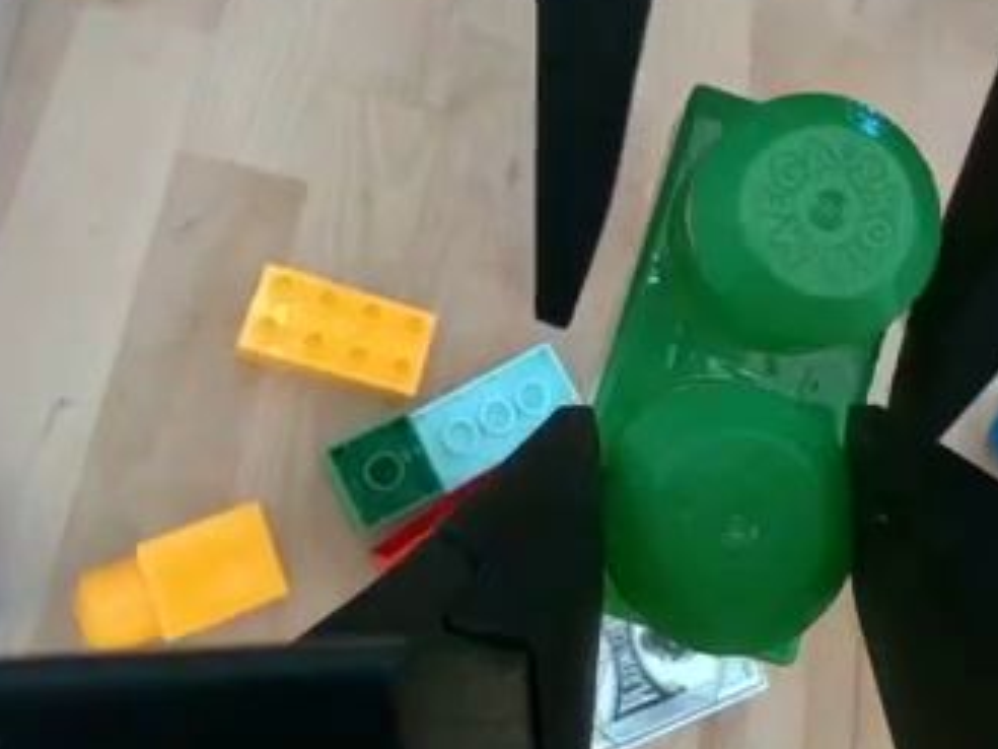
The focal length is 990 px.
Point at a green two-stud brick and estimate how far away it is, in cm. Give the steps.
Location: (737, 427)
Edges: (677, 641), (830, 96)
Span in the image = √((830 − 677)² + (641 − 96)²) = 566 px
True span ≈ 5.7 cm
Distance = focal length × true span ÷ span in the image = 990 × 5.7 ÷ 566 = 10.0 cm
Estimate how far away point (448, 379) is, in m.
0.382
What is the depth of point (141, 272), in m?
0.350
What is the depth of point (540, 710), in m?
0.064
